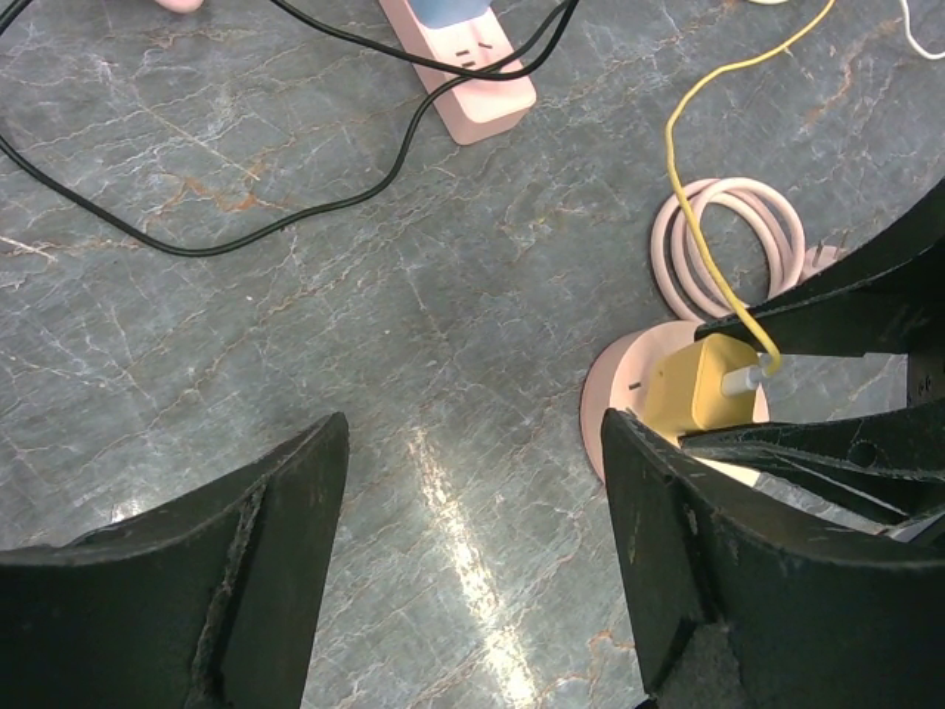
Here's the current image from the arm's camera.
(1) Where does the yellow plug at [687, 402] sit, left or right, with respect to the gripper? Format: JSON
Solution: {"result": "right"}
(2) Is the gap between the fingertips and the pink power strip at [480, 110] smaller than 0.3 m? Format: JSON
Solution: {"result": true}
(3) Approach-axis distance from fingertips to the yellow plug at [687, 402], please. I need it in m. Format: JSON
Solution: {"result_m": 0.054}
